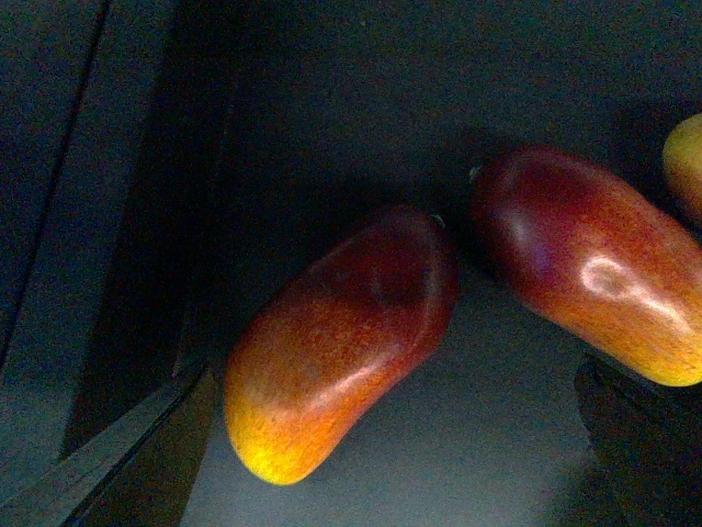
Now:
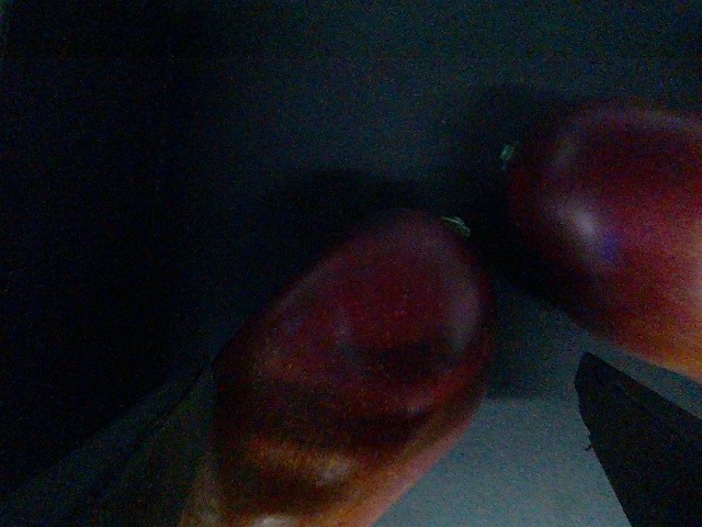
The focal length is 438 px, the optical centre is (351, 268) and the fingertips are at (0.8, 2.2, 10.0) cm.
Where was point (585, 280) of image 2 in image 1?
[512, 260]
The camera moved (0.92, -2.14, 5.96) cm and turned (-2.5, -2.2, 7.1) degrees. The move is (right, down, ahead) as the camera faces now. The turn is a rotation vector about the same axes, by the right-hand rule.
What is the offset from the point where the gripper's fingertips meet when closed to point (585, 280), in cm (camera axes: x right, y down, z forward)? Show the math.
In image 1: (512, 260)
Lens distortion: small
Without the rotation = (512, 260) rotated by (2.5, 2.2, -7.1) degrees = (528, 219)
Disparity in y = 219 - 280 = -61 px
Pixels from centre = 219 - 268 = -49 px
Depth = (focal length × move down - pixels from centre × move ahead) / disparity = (438 × (-2.14) - (-49) × 5.96) / (-61) = (-937.32 - (-292.04)) / (-61) = -645.28 / (-61) = 10.6 cm
Right of the camera = (x - centre x) × depth / focal length = (585 - 351) × 10.6 / 438 = 5.7 cm
Down from the camera = (y - centre y) × depth / focal length = (280 - 268) × 10.6 / 438 = 0.3 cm
From the fingertips = (right, down, depth) - fingertips = (5.7, 0.3, 10.6) - (0.8, 2.2, 10.0) = (4.9, -1.9, 0.6) cm
Would the fingertips close on that exact spot? maybe
